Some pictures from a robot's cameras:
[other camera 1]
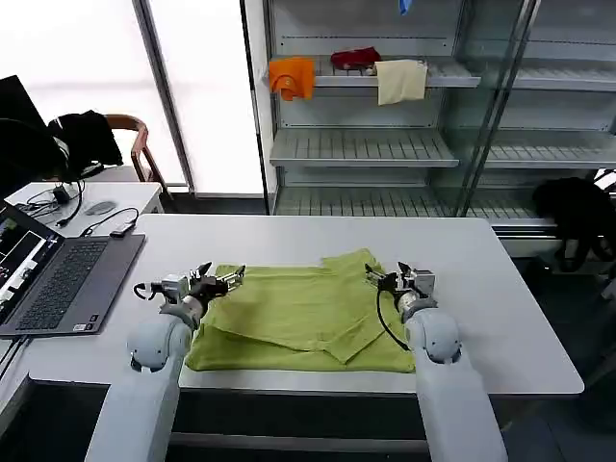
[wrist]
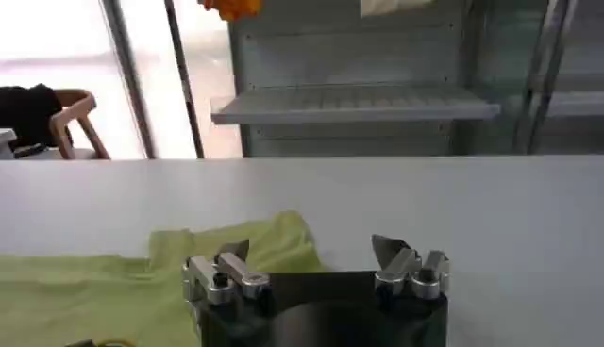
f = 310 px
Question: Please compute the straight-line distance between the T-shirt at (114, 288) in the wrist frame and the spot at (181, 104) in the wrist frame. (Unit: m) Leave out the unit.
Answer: 1.608

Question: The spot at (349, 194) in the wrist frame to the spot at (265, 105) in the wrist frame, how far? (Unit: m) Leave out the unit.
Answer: 0.791

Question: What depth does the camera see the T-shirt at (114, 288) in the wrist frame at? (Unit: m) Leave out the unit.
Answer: 0.256

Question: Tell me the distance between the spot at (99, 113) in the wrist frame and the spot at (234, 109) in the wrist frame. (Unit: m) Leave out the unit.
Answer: 1.241

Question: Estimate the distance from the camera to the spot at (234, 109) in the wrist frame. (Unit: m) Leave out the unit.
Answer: 1.063

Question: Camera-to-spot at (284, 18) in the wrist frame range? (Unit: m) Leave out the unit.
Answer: 1.220

